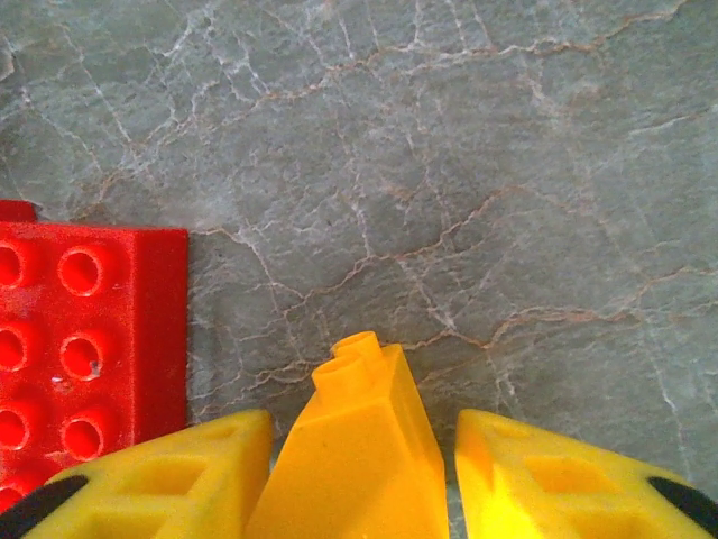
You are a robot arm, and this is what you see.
Question: depth from camera for the red studded plate at (x=84, y=348)
Give it in cm. Roughly is fine. Digits only.
Answer: 8

Question: Tell me the distance between the camera and the orange-yellow sloped brick at (x=353, y=473). Give it in cm. Roughly is fine. Digits only.
Answer: 7

Question: Distance from the orange-yellow sloped brick at (x=353, y=473) to the red studded plate at (x=84, y=348)? Give it in cm. Roughly is fine. Digits only.
Answer: 6

